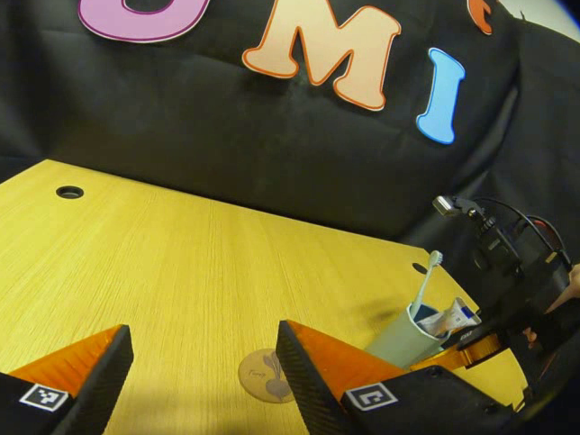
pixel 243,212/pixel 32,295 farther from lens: Pixel 243,212.
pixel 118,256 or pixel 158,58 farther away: Pixel 158,58.
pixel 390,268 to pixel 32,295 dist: 669 mm.
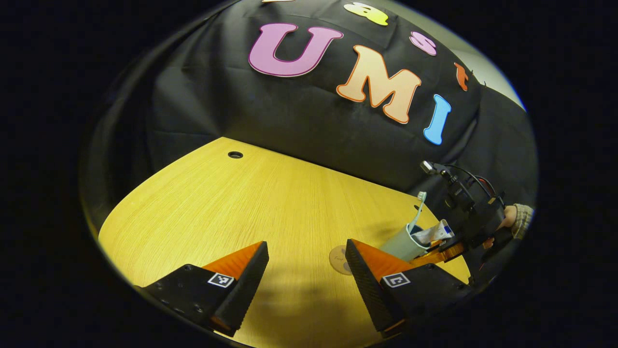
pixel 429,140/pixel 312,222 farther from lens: Pixel 429,140.
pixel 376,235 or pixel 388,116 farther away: Pixel 388,116.
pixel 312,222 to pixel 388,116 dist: 517 mm.
